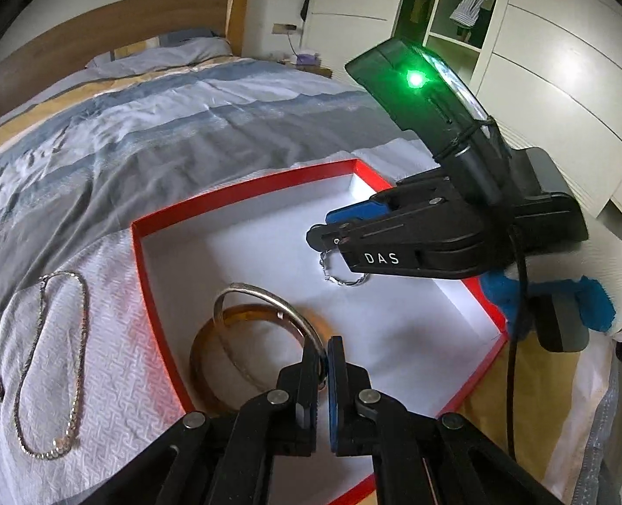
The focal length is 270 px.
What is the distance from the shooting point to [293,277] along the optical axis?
19.0 centimetres

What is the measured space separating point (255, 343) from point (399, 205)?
0.137 meters

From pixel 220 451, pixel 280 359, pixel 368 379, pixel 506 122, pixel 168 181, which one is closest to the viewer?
pixel 220 451

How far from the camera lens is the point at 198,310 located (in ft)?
0.525

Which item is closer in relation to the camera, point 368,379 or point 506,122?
point 368,379

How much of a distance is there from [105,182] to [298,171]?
0.797ft

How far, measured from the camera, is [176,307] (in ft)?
0.517

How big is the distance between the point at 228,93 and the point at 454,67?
1.522 m

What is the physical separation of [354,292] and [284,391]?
118 mm

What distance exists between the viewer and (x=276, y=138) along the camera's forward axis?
33.2 centimetres

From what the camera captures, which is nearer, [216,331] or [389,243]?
[389,243]

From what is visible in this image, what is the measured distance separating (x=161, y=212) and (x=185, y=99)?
0.469 meters

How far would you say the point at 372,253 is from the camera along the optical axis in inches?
4.84

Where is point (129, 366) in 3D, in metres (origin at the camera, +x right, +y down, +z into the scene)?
(-0.114, 0.067, 0.127)

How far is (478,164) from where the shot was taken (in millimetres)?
80

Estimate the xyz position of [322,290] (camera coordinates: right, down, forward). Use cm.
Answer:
(0.8, 2.6, 18.6)

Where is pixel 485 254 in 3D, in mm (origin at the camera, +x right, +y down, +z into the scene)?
(68, 0, 89)

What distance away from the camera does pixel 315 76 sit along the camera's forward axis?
710mm

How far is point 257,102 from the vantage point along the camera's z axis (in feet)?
1.500

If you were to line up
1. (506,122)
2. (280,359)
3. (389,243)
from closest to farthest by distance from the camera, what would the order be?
(389,243) → (280,359) → (506,122)

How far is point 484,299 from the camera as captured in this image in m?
0.170

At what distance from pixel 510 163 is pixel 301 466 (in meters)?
0.173

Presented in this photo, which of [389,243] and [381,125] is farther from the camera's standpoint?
[381,125]
